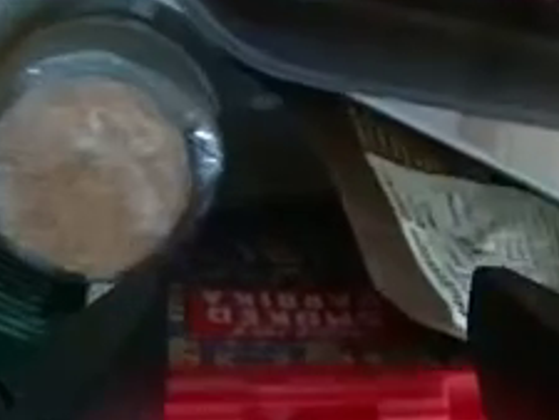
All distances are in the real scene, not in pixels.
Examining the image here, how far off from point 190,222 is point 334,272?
3.3 cm

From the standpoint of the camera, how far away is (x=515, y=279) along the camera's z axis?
0.329 ft

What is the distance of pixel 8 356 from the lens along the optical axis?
0.12 m

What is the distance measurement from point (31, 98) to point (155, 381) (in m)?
0.04

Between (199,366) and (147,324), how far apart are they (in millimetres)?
22

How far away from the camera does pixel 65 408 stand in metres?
0.07

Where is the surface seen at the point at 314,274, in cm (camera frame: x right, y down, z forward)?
(0.6, 1.1, 14.2)

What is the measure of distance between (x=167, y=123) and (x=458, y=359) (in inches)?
2.10

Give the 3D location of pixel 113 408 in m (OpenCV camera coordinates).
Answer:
(-0.016, 0.019, 0.078)

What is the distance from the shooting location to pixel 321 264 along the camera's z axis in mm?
145

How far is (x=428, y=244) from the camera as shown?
5.46 inches

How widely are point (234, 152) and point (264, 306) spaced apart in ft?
0.19

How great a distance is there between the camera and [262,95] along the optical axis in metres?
0.18

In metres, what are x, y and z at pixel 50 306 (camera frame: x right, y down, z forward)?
(-0.039, 0.016, 0.137)

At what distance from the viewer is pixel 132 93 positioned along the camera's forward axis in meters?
0.11

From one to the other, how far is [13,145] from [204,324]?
1.53 inches

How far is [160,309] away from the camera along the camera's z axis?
0.318 ft

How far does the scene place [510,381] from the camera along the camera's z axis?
94mm
